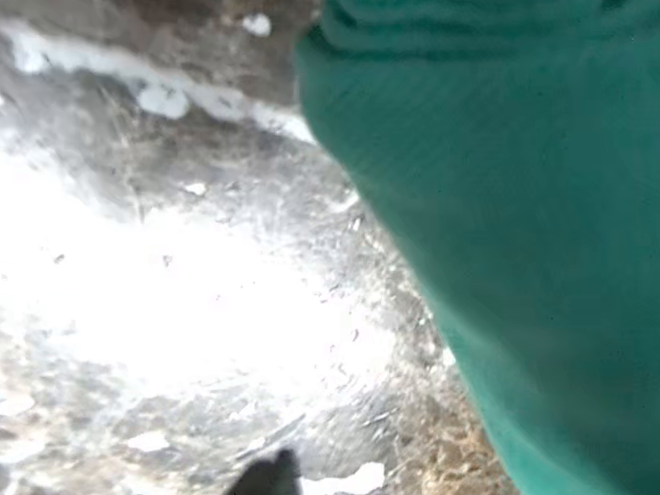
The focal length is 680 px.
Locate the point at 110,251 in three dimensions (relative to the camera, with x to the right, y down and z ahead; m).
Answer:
(-0.038, -0.001, 0.146)

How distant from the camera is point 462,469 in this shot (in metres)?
0.191

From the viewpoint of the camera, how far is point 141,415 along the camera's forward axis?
0.537ft

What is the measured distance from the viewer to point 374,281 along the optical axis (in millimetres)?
160

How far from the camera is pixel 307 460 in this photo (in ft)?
0.585

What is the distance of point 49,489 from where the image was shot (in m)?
0.167

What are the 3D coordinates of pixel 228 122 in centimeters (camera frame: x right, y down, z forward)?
(-1.8, -2.3, 13.9)

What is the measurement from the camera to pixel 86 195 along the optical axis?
0.461ft

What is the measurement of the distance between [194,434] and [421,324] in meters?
0.052

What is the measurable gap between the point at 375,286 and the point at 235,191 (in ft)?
0.122

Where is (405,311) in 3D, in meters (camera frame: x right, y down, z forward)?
(0.019, 0.013, 0.166)

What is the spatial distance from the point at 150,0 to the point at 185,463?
0.307 feet

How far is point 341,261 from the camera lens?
156 millimetres

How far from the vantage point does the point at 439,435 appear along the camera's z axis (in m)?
0.184

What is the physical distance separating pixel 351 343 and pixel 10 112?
0.079 meters

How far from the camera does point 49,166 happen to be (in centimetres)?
13.7
